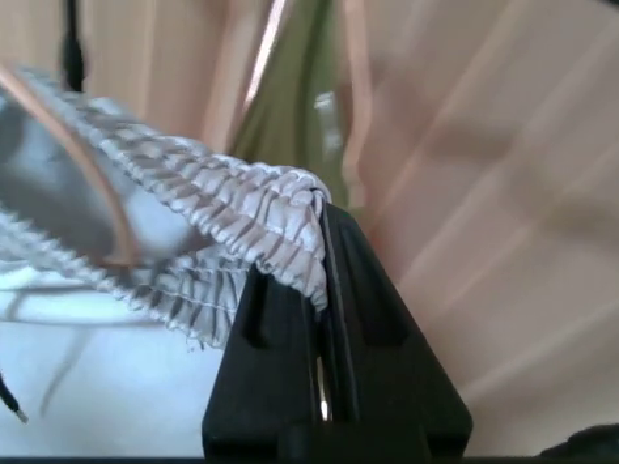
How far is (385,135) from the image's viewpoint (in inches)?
22.82

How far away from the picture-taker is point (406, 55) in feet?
1.629

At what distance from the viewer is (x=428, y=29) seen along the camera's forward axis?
47.0 cm

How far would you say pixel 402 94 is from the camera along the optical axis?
53.0 cm

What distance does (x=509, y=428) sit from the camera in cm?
91.0

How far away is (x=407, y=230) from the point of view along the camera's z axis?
67.5 cm

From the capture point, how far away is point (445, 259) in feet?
2.240

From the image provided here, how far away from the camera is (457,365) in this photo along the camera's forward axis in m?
0.850

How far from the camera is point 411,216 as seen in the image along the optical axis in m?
0.654
